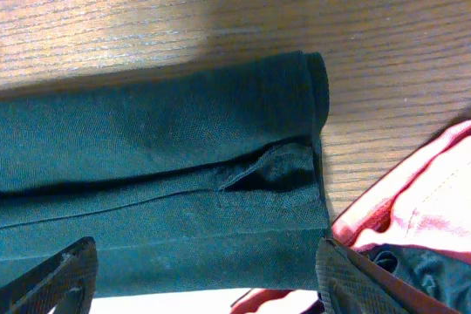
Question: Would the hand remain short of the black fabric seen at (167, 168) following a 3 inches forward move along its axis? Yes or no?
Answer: no

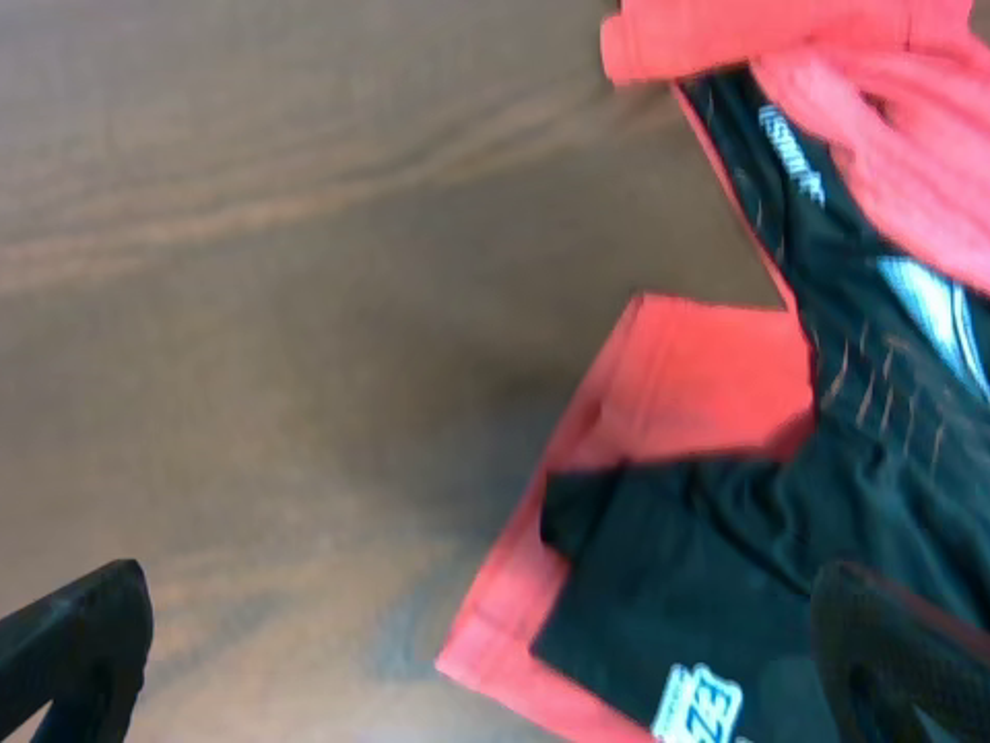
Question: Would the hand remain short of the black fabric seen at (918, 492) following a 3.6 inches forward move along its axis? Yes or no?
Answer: yes

